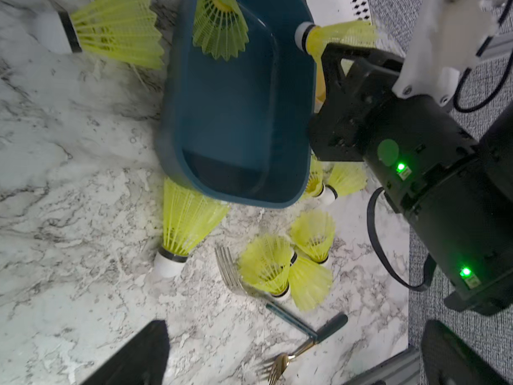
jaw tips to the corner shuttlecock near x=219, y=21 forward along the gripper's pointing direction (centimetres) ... 27.6
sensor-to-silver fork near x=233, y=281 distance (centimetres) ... 31.8
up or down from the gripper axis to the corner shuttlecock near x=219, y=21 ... up
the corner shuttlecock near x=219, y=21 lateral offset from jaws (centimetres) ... 7.5 to the left
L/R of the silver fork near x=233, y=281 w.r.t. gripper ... left
